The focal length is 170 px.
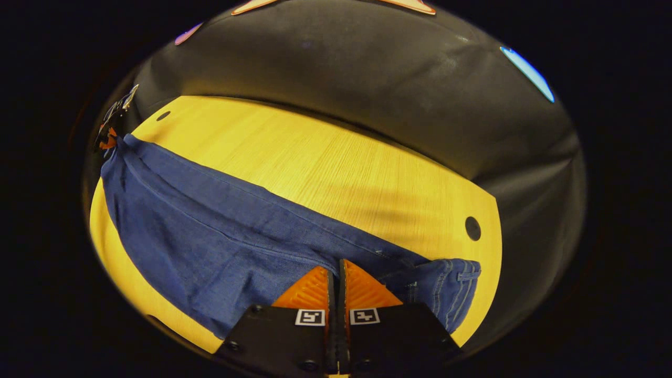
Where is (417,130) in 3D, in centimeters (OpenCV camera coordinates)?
(15.0, -13.1, 26.8)

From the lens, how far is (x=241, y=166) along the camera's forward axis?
8.21 inches

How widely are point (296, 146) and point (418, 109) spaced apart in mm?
216

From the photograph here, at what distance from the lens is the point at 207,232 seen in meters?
0.140

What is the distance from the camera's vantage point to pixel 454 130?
9.02 inches

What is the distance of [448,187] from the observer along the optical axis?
0.284 meters

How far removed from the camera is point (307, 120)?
29.7 centimetres

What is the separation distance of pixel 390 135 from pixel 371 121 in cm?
4.8

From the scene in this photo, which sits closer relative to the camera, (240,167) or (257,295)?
(257,295)

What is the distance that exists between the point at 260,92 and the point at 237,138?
0.143 meters

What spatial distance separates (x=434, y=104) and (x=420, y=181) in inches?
6.12

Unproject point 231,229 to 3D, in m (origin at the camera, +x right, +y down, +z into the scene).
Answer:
(-0.112, 0.043, 0.150)

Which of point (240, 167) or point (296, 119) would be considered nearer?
point (240, 167)

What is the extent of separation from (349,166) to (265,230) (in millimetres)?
159

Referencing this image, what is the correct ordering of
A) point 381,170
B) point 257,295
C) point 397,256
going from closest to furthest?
point 257,295 < point 397,256 < point 381,170

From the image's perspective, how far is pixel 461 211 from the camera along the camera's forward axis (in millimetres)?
255

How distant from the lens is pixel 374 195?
0.761 feet

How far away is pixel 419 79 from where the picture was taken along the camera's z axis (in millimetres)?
172

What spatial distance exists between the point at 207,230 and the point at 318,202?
14.0 centimetres

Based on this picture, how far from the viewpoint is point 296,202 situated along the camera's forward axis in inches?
7.79

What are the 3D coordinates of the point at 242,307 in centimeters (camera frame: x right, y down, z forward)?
(-8.8, 12.2, 10.3)

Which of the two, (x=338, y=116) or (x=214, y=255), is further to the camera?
(x=338, y=116)

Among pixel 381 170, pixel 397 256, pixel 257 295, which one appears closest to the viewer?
pixel 257 295
